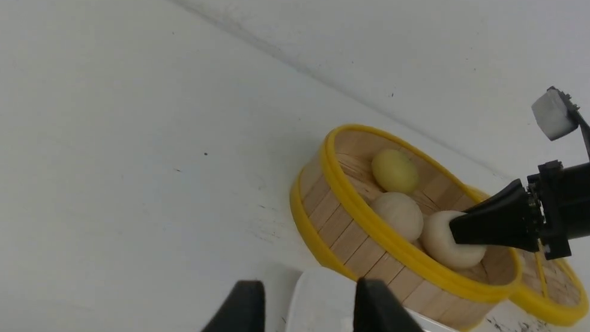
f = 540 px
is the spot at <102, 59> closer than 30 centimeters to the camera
nope

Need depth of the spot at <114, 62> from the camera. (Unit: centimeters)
53.5 centimeters

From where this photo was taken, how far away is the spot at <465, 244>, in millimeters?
497 millimeters

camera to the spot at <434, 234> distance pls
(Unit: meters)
0.511 meters

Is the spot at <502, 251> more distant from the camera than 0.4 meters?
yep

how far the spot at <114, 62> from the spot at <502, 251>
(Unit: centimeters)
43.2 centimeters

